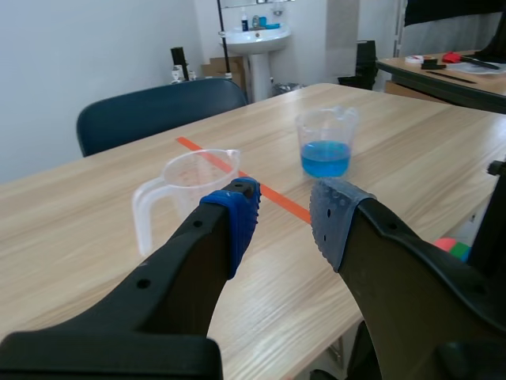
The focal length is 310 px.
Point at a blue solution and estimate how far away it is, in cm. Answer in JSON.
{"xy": [326, 158], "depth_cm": 46.2}
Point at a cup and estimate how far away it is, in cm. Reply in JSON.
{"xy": [326, 130], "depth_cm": 43.4}
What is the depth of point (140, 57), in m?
2.184
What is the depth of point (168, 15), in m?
2.309
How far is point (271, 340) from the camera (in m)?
0.268
